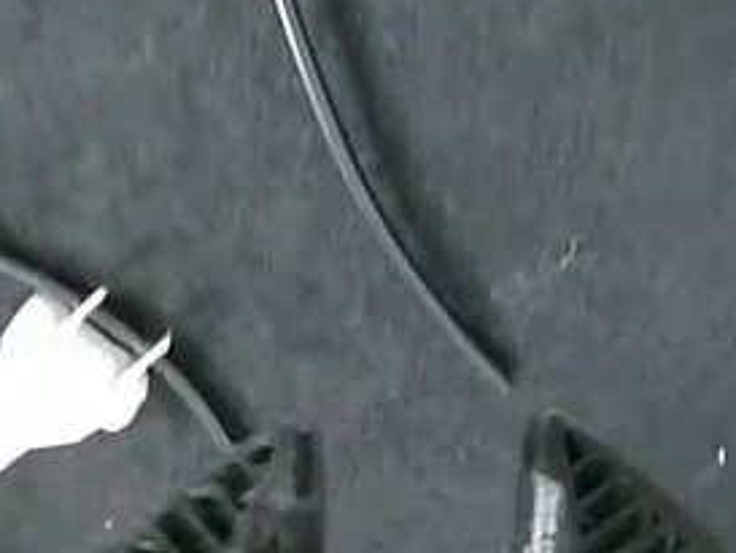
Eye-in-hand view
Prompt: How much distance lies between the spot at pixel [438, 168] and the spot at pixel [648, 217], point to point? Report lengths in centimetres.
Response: About 3cm.

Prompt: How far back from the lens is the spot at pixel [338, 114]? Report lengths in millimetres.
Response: About 179mm.

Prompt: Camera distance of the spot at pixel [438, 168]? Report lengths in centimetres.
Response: About 18cm.

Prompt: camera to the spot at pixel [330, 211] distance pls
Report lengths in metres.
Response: About 0.19m.

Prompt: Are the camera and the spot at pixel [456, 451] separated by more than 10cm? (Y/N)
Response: Y.

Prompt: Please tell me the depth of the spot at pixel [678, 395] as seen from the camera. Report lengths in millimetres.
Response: About 200mm.

